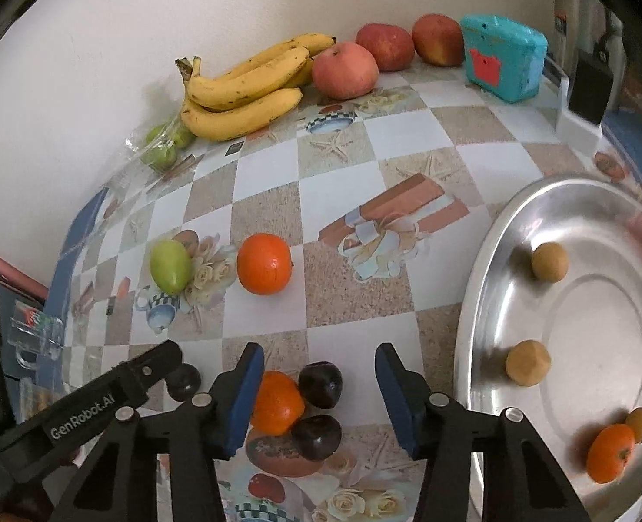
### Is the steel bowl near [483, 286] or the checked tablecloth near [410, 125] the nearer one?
the steel bowl

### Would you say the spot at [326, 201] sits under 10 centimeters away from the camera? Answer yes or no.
no

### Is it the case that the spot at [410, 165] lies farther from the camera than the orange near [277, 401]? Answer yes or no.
yes

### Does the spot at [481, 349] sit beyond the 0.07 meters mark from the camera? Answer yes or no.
yes

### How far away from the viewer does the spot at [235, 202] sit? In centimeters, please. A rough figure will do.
approximately 23 centimeters

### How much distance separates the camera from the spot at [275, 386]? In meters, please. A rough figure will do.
approximately 0.12 meters

